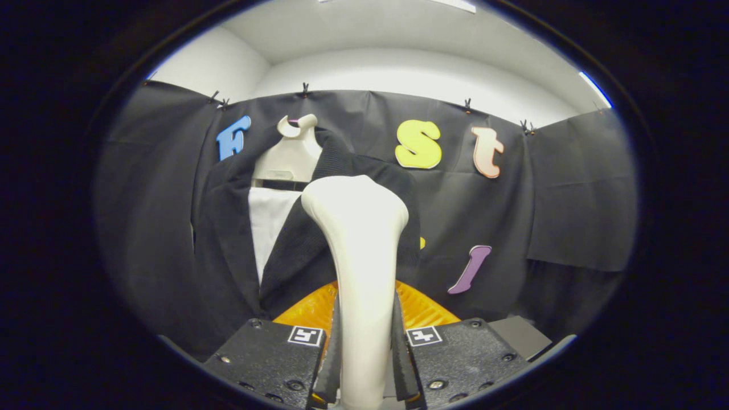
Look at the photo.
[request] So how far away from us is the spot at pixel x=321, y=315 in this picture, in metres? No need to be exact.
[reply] ~0.08 m.
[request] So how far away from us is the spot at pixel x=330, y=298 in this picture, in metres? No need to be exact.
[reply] ~0.10 m.
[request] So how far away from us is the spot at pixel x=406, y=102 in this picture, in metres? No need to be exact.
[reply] ~0.67 m.
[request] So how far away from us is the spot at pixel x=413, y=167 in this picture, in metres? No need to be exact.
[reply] ~0.68 m.
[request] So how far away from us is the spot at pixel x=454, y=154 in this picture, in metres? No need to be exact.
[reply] ~0.67 m.
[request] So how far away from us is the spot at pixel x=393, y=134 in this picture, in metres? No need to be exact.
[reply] ~0.68 m.
